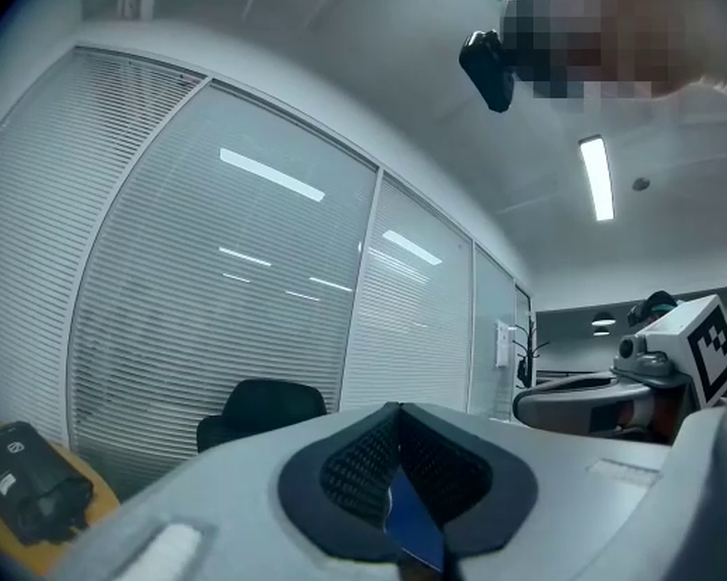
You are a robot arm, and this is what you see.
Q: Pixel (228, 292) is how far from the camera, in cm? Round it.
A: 70cm or so.
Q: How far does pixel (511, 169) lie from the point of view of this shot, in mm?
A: I'd say 1714mm.
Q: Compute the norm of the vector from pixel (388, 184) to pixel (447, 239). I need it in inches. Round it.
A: roughly 22in
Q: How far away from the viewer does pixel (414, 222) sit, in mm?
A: Its depth is about 1243mm.
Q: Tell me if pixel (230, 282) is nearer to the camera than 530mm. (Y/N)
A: N
